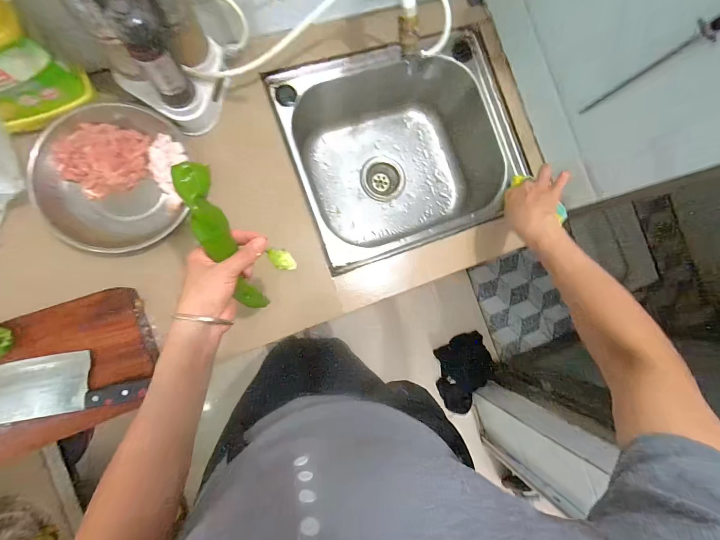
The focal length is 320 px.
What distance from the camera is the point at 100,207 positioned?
513mm

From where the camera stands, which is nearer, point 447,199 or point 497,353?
point 447,199

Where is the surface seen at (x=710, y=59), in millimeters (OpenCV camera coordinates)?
(379, -228, 347)

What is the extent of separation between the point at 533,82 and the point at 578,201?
22.8cm

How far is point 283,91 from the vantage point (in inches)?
22.67

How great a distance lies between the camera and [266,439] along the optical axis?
357 mm

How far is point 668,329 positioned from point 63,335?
2.790ft

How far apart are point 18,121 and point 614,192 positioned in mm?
876

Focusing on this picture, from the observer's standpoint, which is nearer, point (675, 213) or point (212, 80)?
point (675, 213)

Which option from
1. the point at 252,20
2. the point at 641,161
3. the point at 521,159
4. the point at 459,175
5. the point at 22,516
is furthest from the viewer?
the point at 22,516

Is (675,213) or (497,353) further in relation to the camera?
(497,353)

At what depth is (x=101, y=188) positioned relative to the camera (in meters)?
0.51

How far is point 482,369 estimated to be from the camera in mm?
1402

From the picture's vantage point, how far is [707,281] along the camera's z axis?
37.8cm

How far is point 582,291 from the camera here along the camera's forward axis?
0.39 metres

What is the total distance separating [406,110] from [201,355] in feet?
2.26

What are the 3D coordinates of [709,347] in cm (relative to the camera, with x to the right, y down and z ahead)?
(43.2, 9.6, 39.7)

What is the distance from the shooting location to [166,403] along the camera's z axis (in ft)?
1.03

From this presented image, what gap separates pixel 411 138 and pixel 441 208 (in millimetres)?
183

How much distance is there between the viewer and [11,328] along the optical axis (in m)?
0.44

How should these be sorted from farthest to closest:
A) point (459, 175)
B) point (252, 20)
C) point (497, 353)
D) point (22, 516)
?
point (497, 353)
point (22, 516)
point (459, 175)
point (252, 20)

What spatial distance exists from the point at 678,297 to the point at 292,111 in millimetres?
652

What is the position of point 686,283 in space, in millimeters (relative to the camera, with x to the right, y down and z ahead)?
(415, 18, 408)
